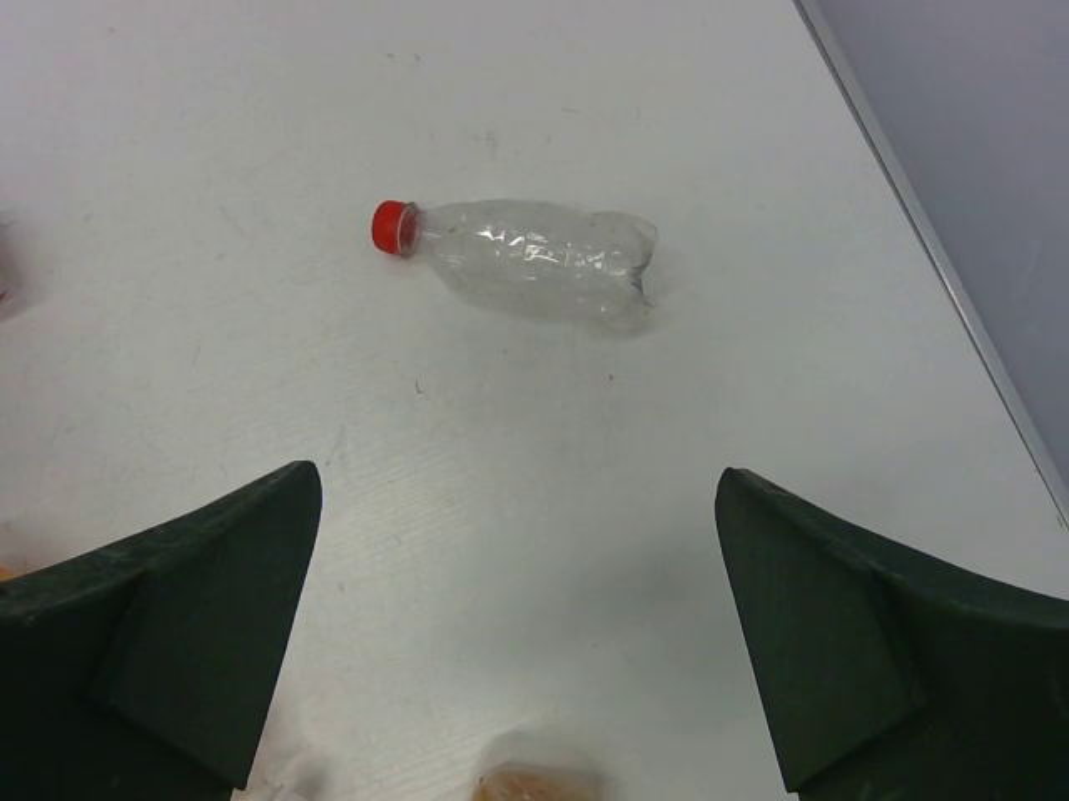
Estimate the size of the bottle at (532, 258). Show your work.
Real size ≈ 15.2 cm
Edges: (373, 238), (641, 273)
Apparent size = √((641 - 373)² + (273 - 238)²) = 270 px
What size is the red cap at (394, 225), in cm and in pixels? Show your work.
Real size ≈ 2.8 cm
Edges: (389, 252), (399, 203)
Apparent size = √((399 - 389)² + (252 - 203)²) = 50 px
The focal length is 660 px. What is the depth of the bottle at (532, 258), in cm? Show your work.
Distance = focal length · real size / apparent size = 660 · 15.2 / 270 = 37.2 cm
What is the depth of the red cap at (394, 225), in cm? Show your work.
Distance = focal length · real size / apparent size = 660 · 2.8 / 50 = 37.0 cm
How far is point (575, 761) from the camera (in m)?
0.340
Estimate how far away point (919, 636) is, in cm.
7.2
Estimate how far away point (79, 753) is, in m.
0.072
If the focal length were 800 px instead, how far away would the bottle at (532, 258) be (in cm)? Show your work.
Distance = focal length · real size / apparent size = 800 · 15.2 / 270 = 45.0 cm
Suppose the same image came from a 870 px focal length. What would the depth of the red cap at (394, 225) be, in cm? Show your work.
Distance = focal length · real size / apparent size = 870 · 2.8 / 50 = 48.7 cm
